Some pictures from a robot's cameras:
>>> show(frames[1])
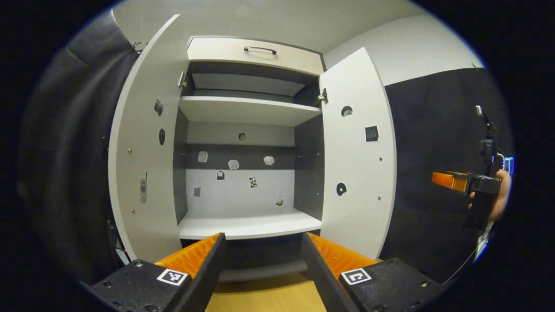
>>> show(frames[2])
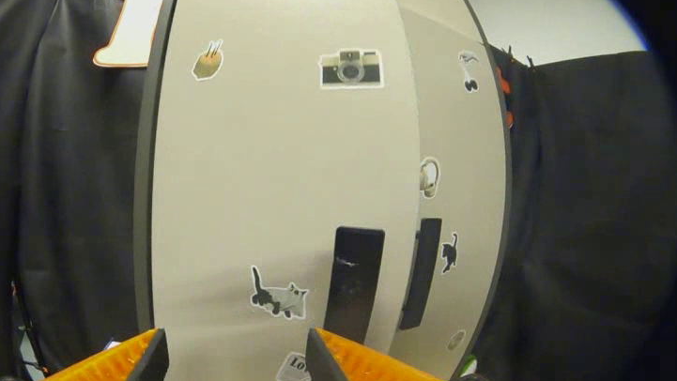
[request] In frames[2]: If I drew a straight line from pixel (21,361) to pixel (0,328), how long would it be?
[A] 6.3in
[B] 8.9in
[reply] [B] 8.9in
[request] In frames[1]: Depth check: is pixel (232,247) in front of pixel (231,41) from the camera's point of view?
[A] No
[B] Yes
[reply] [A] No
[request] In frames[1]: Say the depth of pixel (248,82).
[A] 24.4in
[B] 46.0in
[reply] [A] 24.4in
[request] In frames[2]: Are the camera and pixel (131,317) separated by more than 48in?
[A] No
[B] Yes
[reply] [A] No
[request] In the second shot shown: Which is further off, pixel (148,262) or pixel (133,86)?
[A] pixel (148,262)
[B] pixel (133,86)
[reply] [B] pixel (133,86)
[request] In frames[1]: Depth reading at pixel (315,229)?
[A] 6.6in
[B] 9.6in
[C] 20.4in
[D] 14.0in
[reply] [C] 20.4in
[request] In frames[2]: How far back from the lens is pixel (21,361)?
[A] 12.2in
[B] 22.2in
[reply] [A] 12.2in
